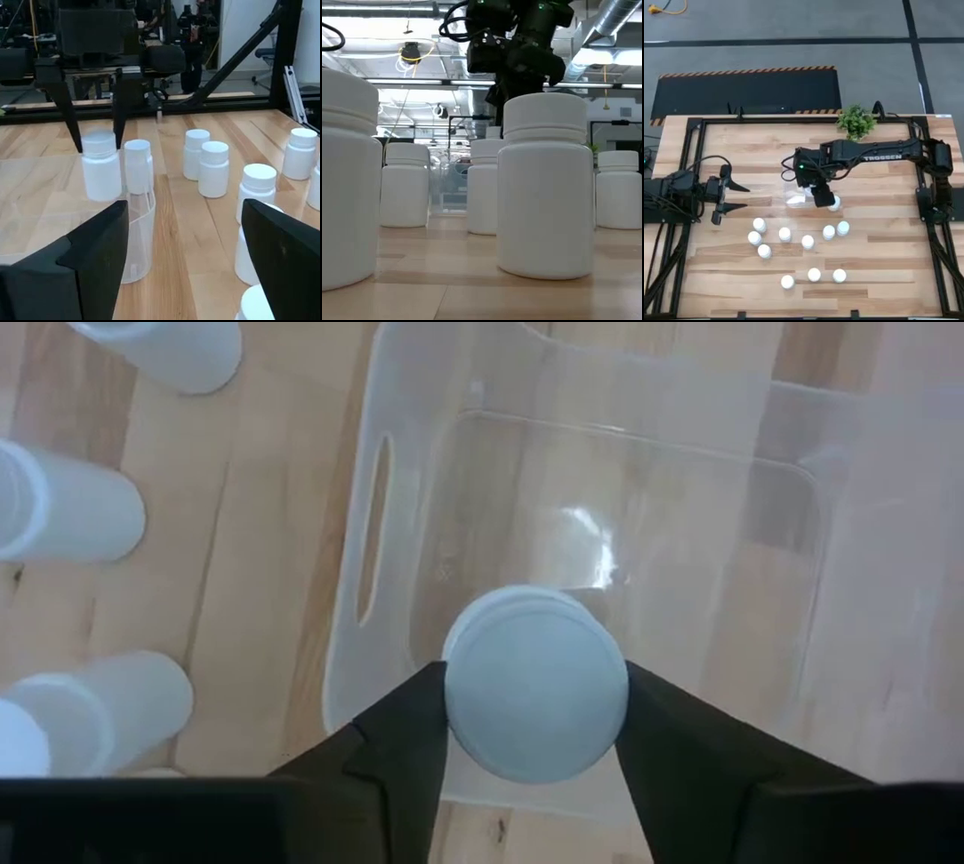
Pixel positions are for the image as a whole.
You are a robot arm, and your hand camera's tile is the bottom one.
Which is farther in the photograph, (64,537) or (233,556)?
(233,556)

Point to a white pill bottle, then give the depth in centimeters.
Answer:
(536,684), 9.7 centimeters

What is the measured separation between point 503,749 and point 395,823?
1.36 inches

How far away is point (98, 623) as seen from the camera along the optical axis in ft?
0.68

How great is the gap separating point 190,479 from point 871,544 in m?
0.30

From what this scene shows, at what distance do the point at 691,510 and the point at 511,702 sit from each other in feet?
0.51

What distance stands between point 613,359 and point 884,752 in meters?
0.21

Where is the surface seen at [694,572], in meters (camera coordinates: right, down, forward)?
(0.093, -0.011, 0.213)

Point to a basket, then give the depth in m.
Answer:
[604, 561], 0.212 m

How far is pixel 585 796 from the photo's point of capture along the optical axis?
0.711ft

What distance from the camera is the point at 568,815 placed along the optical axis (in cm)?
21.7

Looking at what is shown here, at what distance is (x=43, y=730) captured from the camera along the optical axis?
0.457ft

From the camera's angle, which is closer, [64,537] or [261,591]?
[64,537]

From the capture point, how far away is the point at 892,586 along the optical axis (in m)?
0.22

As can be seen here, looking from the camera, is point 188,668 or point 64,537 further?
point 188,668

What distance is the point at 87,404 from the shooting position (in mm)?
201

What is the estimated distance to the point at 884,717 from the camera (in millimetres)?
220

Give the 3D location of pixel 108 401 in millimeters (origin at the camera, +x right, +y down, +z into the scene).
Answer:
(-155, -81, 201)

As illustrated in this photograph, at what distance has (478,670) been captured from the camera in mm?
97
